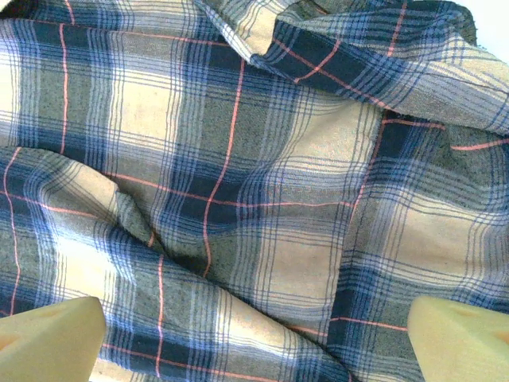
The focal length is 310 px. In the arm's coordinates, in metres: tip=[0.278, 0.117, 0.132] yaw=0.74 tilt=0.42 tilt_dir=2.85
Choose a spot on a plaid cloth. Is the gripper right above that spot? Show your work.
Plaid cloth: at (257, 174)
Where the gripper would land: (294, 229)
Error right in the image ≈ -0.026 m
Error up in the image ≈ 0.037 m
Image right, in the arm's axes = (cos(yaw), sin(yaw)) = (cos(0.74), sin(0.74)) = (0.738, 0.674)
Image up, in the arm's axes = (-sin(yaw), cos(yaw)) = (-0.674, 0.738)
Move = error right × image right + error up × image up = -0.026 × (0.738, 0.674) + 0.037 × (-0.674, 0.738) = (-0.044, 0.010) m
New position = tip + move = (0.278, 0.117) + (-0.044, 0.010) = (0.234, 0.127) m
Distance to move = √((-0.044)² + 0.010²) = 0.045 m
Lined up (within 0.02 m)? 0.045 ≥ 0.02, so no
